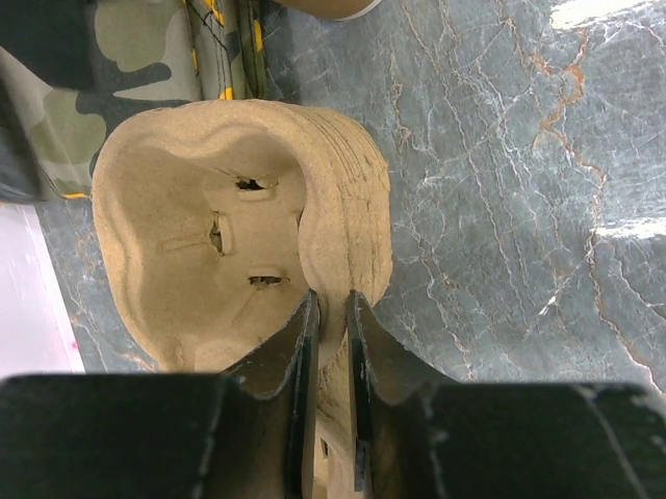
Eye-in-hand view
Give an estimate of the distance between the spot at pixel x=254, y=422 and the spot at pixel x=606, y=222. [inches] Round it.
They're about 8 in apart.
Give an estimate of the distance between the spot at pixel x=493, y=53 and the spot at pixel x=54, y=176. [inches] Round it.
They're about 11 in apart.
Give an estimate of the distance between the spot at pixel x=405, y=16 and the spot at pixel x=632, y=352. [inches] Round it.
They're about 8 in apart.
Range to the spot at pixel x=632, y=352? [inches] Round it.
I'd estimate 8 in.
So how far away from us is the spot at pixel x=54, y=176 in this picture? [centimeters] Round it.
The depth is 27 cm.
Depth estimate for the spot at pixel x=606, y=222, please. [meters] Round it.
Estimated at 0.20 m.
